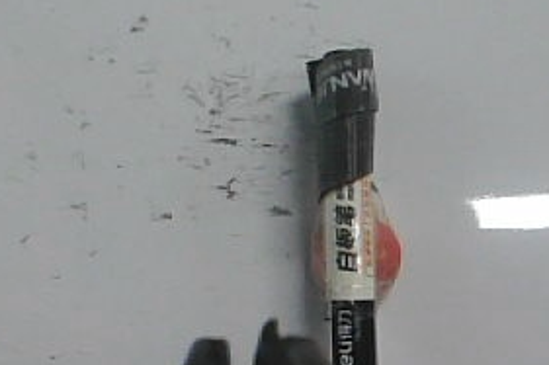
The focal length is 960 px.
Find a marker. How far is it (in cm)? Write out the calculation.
Location: (342, 77)
Edges: (321, 229), (376, 225)
Span in the image = √((376 - 321)² + (229 - 225)²) = 55 px
Physical span ≈ 1.7 cm
Depth = focal length × physical span / span in the image = 960 × 1.7 / 55 = 29.7 cm
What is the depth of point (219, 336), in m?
0.326
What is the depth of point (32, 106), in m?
0.333
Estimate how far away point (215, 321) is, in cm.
32.6
